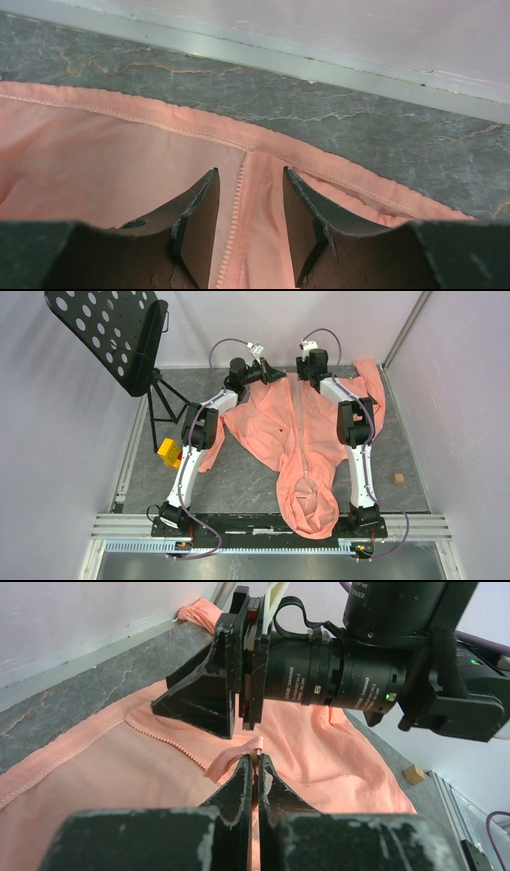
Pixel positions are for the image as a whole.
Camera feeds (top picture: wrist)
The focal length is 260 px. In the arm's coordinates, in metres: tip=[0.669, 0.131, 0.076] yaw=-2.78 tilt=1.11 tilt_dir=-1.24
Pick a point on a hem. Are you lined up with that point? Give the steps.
Hem: pixel (181, 114)
Spot straight below the gripper: (247, 182)
Gap right in the picture: about -0.055 m
Gap up in the picture: about 0.054 m
Picture right, in the arm's axes = (cos(yaw), sin(yaw)) = (cos(-2.78), sin(-2.78)) = (-0.935, -0.354)
Picture up, in the arm's axes = (-sin(yaw), cos(yaw)) = (0.354, -0.935)
Move = gap right * picture right + gap up * picture up = -0.055 * (-0.935, -0.354) + 0.054 * (0.354, -0.935) = (0.071, -0.031) m
Goal = tip + move = (0.669, 0.131) + (0.071, -0.031) = (0.740, 0.100) m
Distance to move = sqrt(0.071^2 + (-0.031)^2) = 0.077 m
Lined up (within 0.02 m)? 0.077 >= 0.02, so no
